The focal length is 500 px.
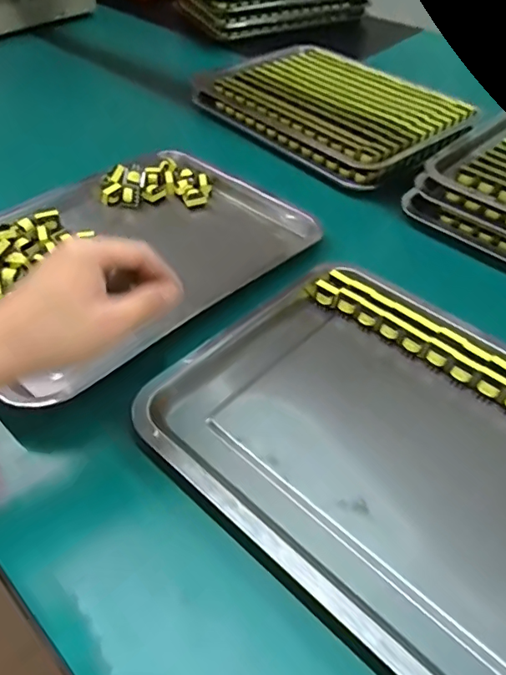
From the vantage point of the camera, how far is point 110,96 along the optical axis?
1368 mm

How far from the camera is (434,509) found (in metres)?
0.401

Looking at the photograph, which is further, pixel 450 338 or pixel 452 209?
pixel 452 209

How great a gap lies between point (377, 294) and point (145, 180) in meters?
0.325

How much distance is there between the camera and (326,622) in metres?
0.298

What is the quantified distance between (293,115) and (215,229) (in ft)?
0.771

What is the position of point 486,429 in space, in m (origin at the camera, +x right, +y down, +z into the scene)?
(0.198, 0.078, 0.425)

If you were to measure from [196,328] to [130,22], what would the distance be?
113.4 cm

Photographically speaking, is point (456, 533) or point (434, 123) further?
point (434, 123)

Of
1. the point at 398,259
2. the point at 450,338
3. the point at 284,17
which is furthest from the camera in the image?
the point at 284,17

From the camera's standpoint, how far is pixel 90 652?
0.286 meters

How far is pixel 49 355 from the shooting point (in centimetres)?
30.4

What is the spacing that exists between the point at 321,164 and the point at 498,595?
1.810 feet

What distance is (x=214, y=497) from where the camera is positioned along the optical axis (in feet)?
1.113

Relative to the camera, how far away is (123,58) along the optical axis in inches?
50.00

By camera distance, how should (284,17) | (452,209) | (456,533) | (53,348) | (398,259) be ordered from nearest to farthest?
(53,348)
(456,533)
(452,209)
(398,259)
(284,17)

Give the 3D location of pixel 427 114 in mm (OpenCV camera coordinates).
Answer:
(250, -319, 717)

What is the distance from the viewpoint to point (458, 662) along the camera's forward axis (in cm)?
31.8

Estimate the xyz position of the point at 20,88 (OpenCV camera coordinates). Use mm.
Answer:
(-604, -645, 1301)

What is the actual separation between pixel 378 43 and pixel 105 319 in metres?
1.183

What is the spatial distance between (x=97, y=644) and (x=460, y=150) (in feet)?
2.089

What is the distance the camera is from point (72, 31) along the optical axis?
3.862 feet

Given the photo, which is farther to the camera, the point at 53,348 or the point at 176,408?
the point at 176,408
